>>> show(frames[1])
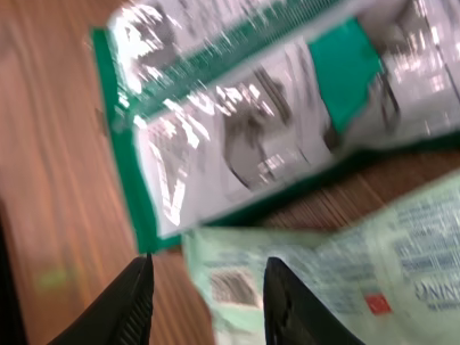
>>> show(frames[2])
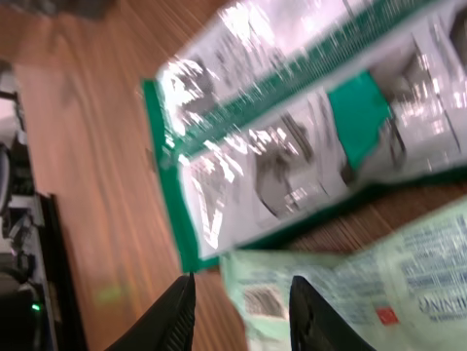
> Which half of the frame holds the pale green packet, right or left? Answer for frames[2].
right
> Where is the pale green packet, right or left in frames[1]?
right
